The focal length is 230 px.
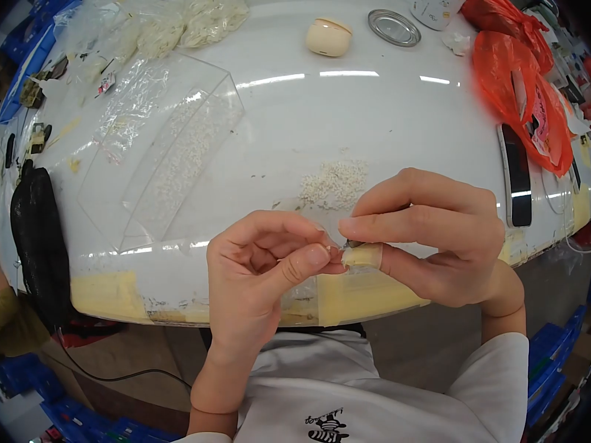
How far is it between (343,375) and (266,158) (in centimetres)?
32.2

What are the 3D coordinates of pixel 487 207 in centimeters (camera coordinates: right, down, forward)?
(9.6, -0.7, 8.3)

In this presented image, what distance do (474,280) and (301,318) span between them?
0.550ft

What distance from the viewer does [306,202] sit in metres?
0.216

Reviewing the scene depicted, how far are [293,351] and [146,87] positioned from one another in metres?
0.431

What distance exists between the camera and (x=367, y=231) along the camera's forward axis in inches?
4.16

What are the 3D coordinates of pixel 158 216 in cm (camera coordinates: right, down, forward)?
(-14.7, -0.6, 21.3)

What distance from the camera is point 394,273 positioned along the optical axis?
114 millimetres

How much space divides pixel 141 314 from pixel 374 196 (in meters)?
0.282

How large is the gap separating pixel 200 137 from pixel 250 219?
13.5cm

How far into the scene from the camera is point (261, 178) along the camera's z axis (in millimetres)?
216

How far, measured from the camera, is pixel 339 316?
0.715 feet

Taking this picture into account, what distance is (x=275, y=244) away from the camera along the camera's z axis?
157mm

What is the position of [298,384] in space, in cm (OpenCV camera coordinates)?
(0.6, 21.5, 24.4)

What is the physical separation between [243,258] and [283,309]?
0.095 m

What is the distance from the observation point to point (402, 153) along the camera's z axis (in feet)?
0.703

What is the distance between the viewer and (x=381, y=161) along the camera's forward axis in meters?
0.216

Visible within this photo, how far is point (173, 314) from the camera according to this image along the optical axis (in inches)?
8.55
